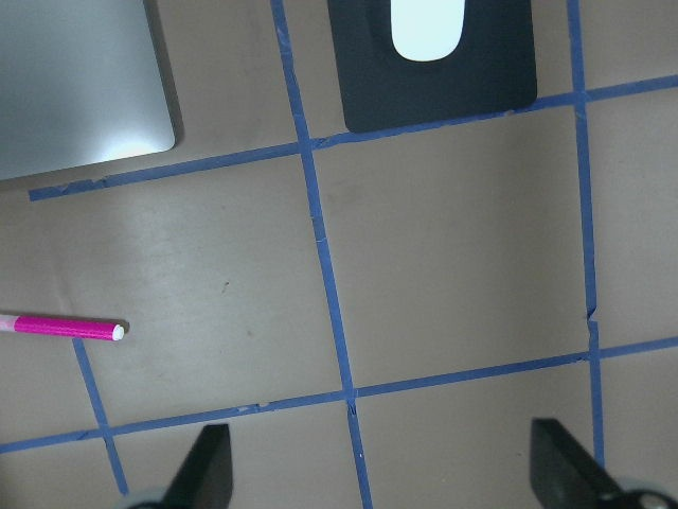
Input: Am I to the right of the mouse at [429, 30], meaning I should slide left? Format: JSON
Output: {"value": false}
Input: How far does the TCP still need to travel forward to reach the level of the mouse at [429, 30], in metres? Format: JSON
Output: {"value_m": 0.26}
